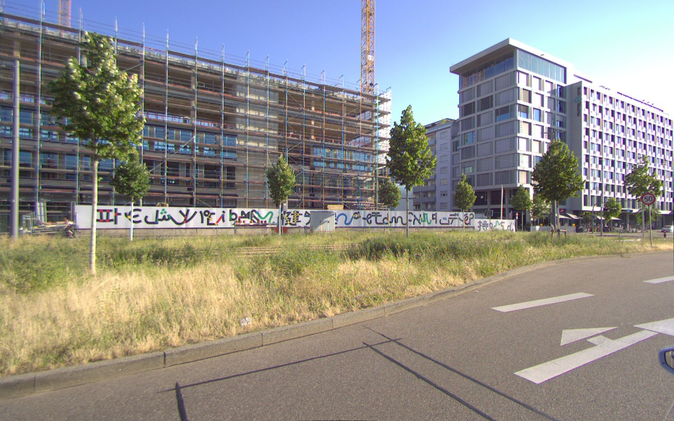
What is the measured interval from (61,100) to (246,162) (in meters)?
36.4

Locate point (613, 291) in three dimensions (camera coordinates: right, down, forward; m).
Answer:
(5.50, 1.52, 6.93)

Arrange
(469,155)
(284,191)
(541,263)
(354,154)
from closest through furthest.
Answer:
(541,263)
(284,191)
(354,154)
(469,155)

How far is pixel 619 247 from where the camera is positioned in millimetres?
15390

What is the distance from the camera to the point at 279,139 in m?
48.1

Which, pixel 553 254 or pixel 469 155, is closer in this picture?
pixel 553 254

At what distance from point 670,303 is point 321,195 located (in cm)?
4583

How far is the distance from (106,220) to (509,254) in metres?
34.4

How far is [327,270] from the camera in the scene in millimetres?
7271

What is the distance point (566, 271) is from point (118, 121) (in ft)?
40.1

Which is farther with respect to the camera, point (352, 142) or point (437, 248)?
point (352, 142)

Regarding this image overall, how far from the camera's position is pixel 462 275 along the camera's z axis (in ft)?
26.0

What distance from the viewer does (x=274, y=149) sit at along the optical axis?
4553cm

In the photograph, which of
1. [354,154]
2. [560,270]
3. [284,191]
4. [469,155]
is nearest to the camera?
[560,270]

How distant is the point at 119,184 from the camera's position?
21.2 m

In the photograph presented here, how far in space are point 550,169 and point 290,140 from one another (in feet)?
120

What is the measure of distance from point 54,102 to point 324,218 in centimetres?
2325

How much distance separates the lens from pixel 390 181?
30844 mm

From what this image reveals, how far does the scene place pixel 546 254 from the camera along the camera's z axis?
41.0 ft

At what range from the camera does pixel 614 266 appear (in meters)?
10.5

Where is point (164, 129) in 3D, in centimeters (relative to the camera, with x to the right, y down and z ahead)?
(-1986, -912, 3912)

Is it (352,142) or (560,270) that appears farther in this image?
(352,142)

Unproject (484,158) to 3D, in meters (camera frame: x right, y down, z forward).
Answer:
(30.44, -11.11, 72.44)
